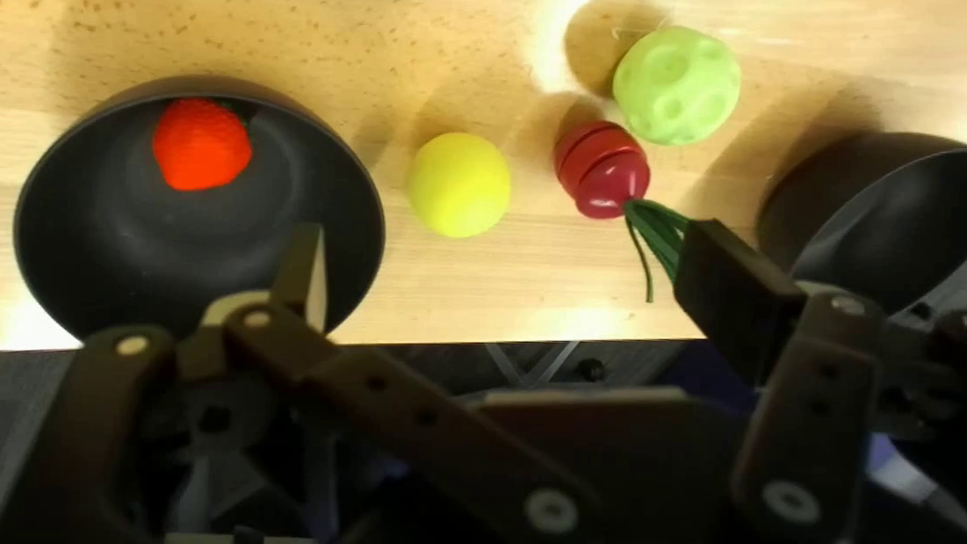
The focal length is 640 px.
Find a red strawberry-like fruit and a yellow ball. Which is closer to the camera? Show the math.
Red strawberry-like fruit: at (204, 149), depth ≈ 30.3 cm
Yellow ball: at (461, 171), depth ≈ 34.1 cm
Depths: 30.3 < 34.1
Closer: red strawberry-like fruit
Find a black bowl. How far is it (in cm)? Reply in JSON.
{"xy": [133, 248], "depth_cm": 36.2}
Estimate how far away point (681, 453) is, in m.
0.083
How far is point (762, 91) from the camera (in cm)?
41.8
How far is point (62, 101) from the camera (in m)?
0.317
